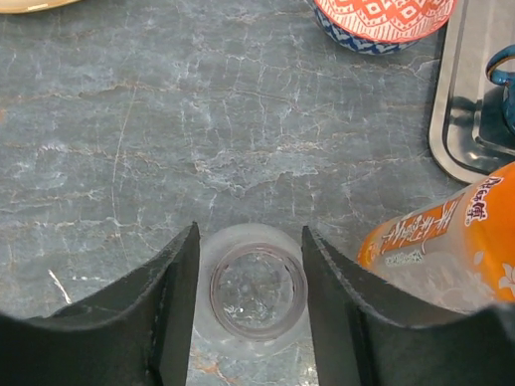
1. How far do the arm's fingertips sit from the orange bottle located at <477, 241>?
A) 0.083 metres
B) 0.045 metres
A)
